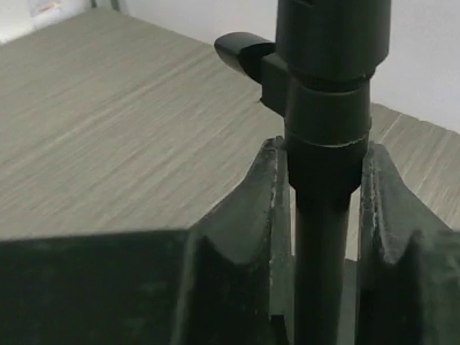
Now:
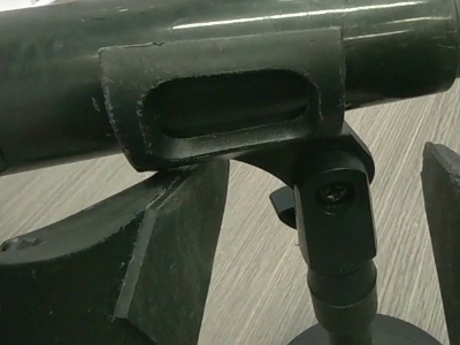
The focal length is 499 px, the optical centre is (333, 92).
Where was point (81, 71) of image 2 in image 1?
moved
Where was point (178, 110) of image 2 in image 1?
moved
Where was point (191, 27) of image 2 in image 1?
moved
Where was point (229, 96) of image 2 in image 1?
moved
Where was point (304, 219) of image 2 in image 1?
moved
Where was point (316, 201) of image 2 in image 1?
moved
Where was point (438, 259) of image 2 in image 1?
on the gripper
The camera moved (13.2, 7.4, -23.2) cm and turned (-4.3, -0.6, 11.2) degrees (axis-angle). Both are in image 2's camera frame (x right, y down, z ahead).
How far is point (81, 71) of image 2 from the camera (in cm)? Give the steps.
Same point in image 1: it moved, so can't triangulate
Depth: about 9.0 cm
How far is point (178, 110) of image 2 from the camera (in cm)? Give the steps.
Same point in image 1: it moved, so can't triangulate
Depth: about 9.4 cm
